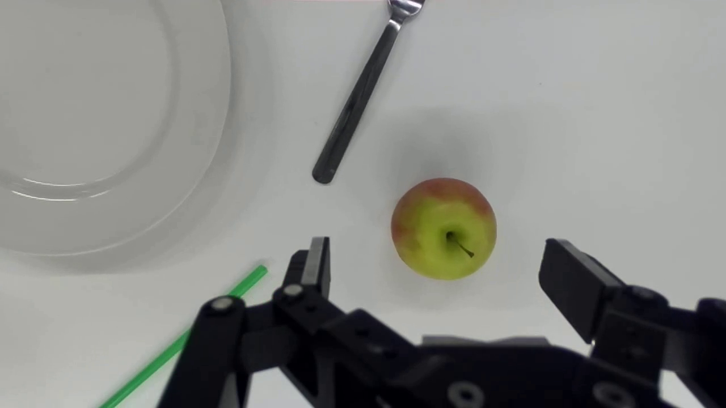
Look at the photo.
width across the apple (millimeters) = 65
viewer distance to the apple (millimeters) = 236
